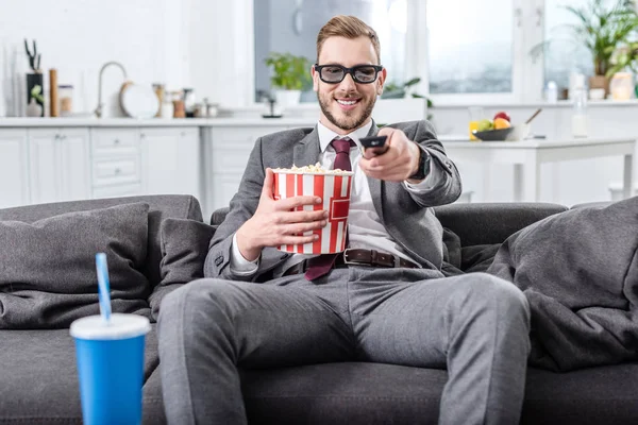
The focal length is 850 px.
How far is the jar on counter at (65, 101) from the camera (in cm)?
487.5
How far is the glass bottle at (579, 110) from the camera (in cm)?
458.6
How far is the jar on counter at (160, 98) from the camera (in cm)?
582.0
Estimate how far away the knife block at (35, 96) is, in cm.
460.2
